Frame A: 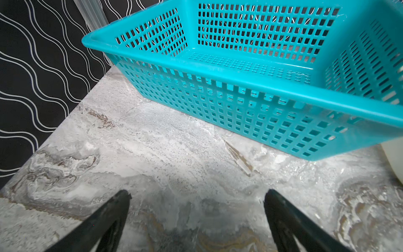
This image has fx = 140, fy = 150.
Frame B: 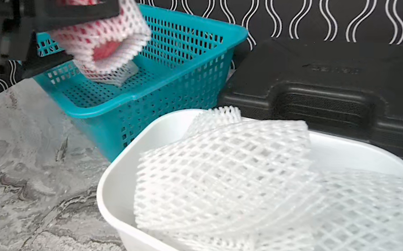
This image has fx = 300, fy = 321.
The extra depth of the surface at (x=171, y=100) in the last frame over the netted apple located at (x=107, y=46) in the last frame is 7.3 centimetres.
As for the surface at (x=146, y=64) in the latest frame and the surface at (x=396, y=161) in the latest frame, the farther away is the surface at (x=146, y=64) in the latest frame.
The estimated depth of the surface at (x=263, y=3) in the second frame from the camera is 51.9 centimetres.
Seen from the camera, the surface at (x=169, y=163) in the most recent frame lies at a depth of 26.4 centimetres.
